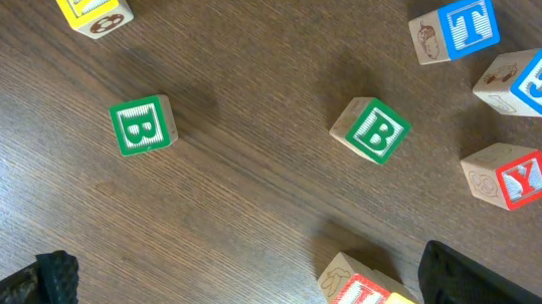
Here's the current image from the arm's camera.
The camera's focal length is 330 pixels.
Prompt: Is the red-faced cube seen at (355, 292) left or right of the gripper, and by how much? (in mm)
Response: Right by 76 millimetres

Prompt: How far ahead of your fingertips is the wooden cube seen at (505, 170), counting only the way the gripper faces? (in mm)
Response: ~104 millimetres

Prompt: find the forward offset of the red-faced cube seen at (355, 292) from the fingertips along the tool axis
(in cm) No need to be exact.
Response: ~8 centimetres

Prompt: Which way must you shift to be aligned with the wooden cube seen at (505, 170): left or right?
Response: Right

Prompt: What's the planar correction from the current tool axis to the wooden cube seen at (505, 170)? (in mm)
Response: Right by 165 millimetres, then down by 26 millimetres

